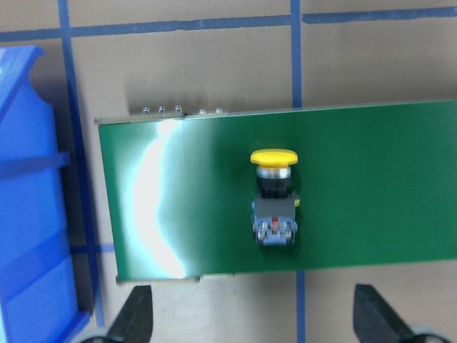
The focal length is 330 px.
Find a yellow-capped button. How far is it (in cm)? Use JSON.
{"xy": [265, 157], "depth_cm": 29.0}
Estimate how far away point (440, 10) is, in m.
0.342
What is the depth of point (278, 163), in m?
0.289
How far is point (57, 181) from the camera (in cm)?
35.2
